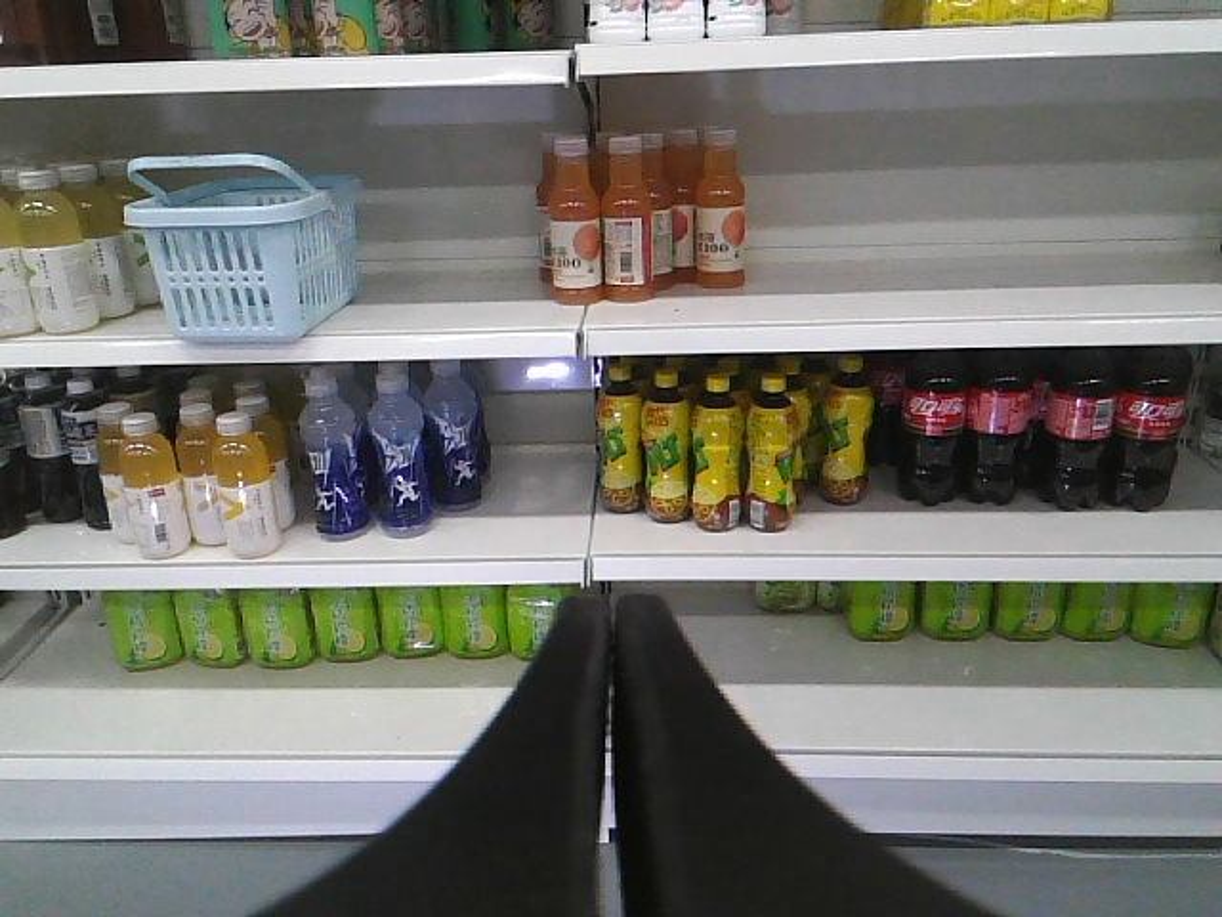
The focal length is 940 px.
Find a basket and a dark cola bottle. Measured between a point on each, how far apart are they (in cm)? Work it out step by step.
Basket: at (252, 256), depth ≈ 102.0 cm
Dark cola bottle: at (1156, 373), depth ≈ 119.0 cm
Offset in the image plane ≈ 107.4 cm
Depth offset = 119.0 - 102.0 = 17.0 cm
Distance = sqrt(offset in the image plane^2 + depth offset^2) = sqrt(107.4^2 + 17.0^2) = 108.7 cm
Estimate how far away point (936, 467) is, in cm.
125.8
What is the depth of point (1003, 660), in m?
1.37
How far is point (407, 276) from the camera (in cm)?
136.8
